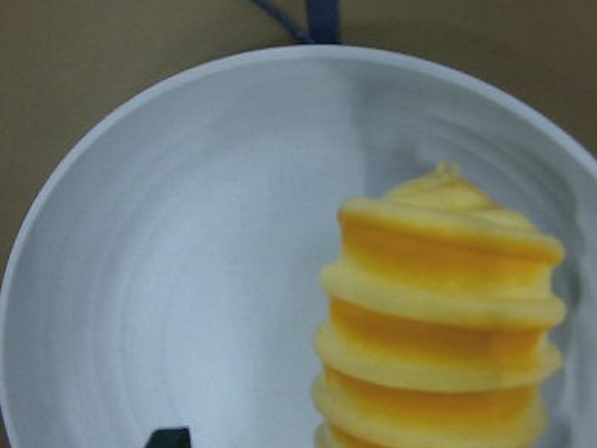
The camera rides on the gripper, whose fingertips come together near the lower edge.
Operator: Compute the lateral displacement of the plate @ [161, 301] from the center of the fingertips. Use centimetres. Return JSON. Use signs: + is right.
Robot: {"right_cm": -7.2}
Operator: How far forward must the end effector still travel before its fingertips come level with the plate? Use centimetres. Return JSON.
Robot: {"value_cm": 6.6}
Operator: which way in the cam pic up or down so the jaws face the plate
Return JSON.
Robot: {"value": "up"}
